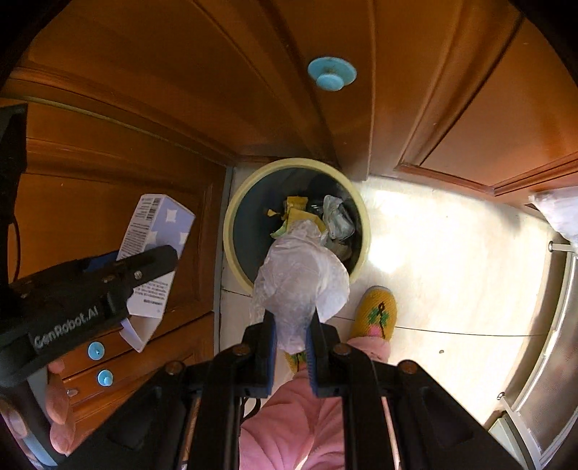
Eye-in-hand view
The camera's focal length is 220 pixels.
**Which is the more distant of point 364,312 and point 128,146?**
point 364,312

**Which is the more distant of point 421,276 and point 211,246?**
point 211,246

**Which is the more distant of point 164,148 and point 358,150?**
point 164,148

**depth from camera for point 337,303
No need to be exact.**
5 in

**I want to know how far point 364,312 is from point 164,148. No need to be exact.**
23 in

